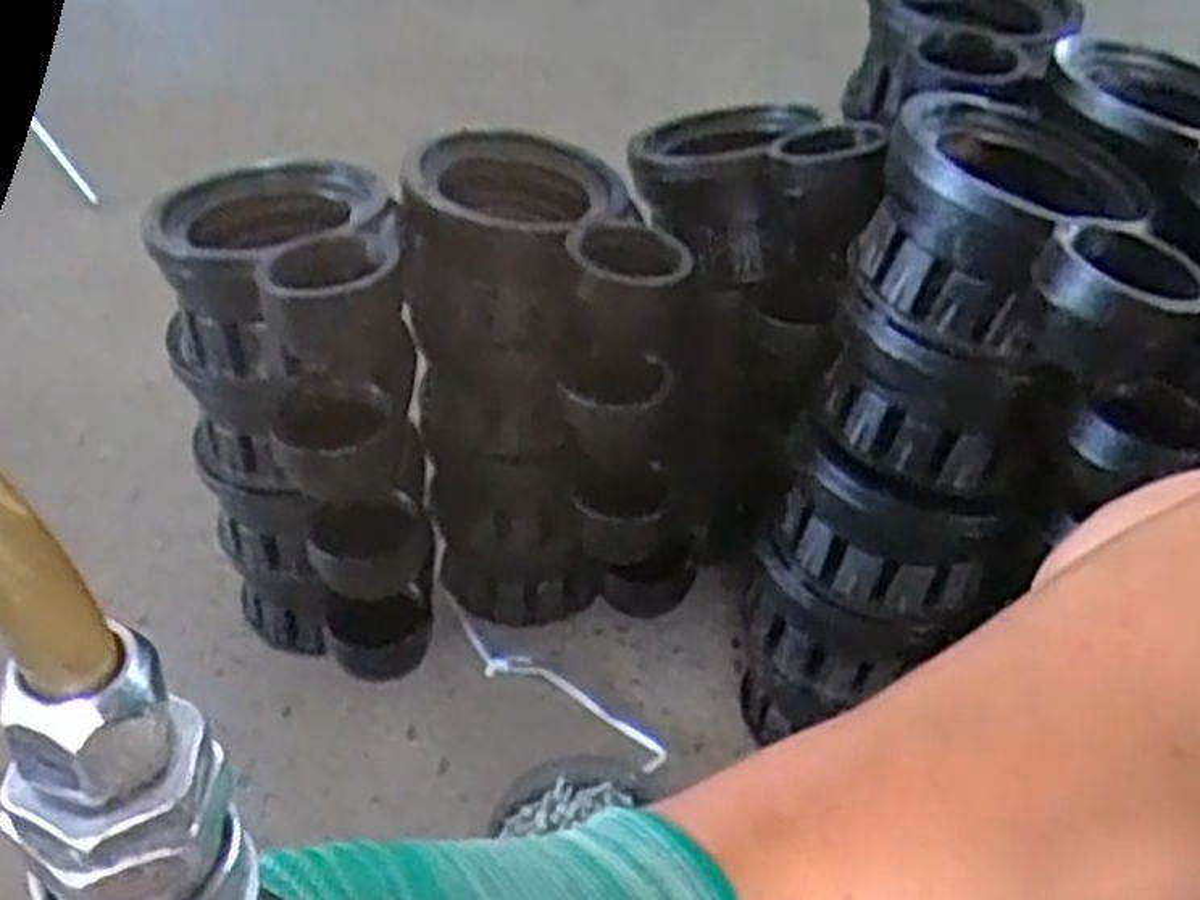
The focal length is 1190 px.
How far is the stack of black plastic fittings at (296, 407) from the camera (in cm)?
80.7
